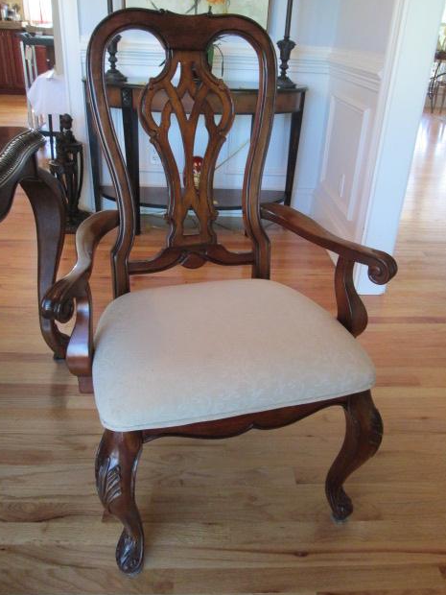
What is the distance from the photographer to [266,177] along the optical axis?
2.91 meters

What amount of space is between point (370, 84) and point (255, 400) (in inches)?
63.7

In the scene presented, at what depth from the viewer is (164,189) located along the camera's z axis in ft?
9.26

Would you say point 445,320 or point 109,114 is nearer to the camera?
point 109,114

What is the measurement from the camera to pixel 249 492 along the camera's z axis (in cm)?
118

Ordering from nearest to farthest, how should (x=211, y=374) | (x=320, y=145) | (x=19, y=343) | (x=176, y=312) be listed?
(x=211, y=374), (x=176, y=312), (x=19, y=343), (x=320, y=145)

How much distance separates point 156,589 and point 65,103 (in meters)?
2.37

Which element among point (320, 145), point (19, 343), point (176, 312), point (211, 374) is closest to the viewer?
point (211, 374)

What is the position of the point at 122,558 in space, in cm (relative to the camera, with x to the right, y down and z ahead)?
(-20, 52, 99)

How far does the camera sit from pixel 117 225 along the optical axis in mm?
1128

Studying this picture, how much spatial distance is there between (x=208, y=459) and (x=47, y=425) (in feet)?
1.47

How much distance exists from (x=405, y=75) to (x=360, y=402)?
1.33m

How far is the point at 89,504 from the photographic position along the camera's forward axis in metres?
1.13

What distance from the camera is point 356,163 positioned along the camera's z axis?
2.19 meters

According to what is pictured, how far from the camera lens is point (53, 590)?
0.95 m

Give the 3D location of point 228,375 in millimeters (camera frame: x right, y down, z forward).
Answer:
(10, 133, 845)

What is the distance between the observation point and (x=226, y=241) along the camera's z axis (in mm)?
2601

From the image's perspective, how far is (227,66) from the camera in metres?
2.59

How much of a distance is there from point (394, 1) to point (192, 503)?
1.76 m

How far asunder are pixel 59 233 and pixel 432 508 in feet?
3.99

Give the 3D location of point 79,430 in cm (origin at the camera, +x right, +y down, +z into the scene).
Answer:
(-39, 36, 133)

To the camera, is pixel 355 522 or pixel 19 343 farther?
pixel 19 343
